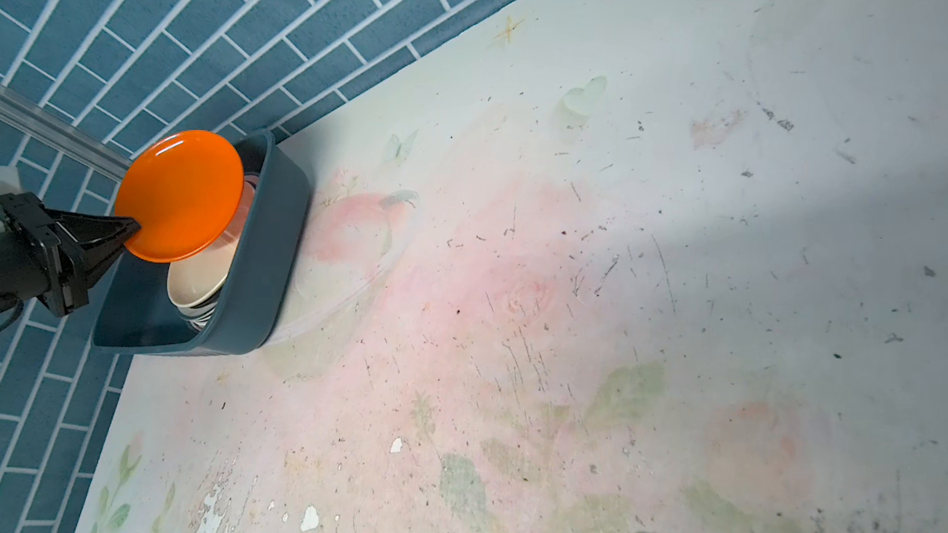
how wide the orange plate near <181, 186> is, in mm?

The orange plate near <181, 186> has a width of 124mm.

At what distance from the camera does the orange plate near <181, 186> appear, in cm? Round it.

The orange plate near <181, 186> lies at roughly 46cm from the camera.

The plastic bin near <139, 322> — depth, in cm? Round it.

The camera sees the plastic bin near <139, 322> at a depth of 61cm.

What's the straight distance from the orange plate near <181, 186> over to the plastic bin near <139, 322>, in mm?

Measured point to point, the orange plate near <181, 186> and the plastic bin near <139, 322> are 258mm apart.

